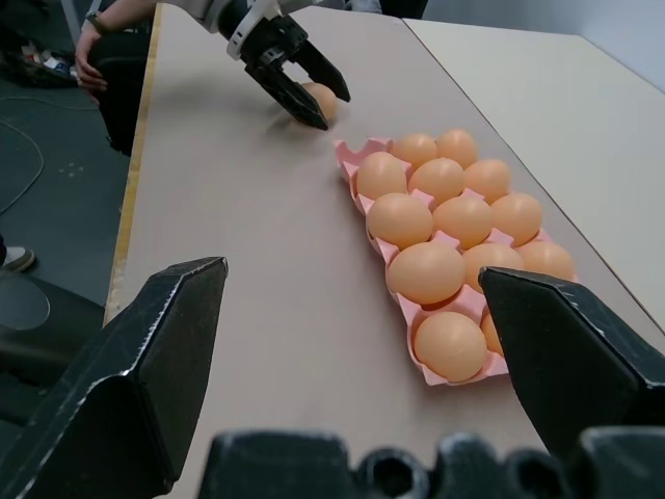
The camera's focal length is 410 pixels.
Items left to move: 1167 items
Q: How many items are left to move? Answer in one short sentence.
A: There are 1167 items left to move.
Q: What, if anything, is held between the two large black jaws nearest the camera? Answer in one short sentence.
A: Nothing is held between the two nearest jaws.
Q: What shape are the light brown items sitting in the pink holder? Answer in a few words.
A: Rounded ovals
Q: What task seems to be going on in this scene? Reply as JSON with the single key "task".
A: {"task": "moving eggs into or out of a carton with robot grippers"}
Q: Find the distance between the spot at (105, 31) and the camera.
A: 94.8 centimeters
